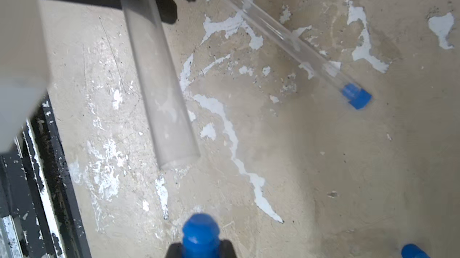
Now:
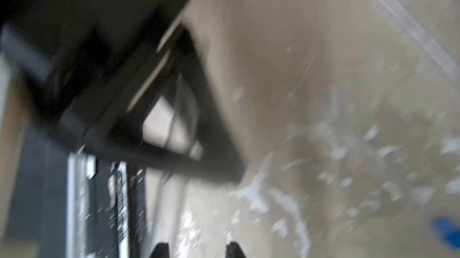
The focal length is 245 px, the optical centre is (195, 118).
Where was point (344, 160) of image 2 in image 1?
[262, 49]
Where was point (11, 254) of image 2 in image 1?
moved
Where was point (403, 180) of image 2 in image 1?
[315, 58]
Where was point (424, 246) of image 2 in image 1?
[336, 115]
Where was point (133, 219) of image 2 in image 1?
[51, 165]
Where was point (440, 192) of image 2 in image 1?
[347, 63]
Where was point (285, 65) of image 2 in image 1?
out of view
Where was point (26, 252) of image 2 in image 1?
moved
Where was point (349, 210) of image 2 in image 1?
[270, 99]
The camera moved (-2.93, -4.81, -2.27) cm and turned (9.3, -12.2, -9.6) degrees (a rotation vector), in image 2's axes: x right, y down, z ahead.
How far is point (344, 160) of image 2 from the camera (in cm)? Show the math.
In image 1: (262, 49)
Lens distortion: small, but non-square pixels can throw off triangulation
Depth ≈ 24.4 cm
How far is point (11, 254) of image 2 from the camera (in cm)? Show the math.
In image 1: it moved, so can't triangulate
Depth ≈ 7.9 cm
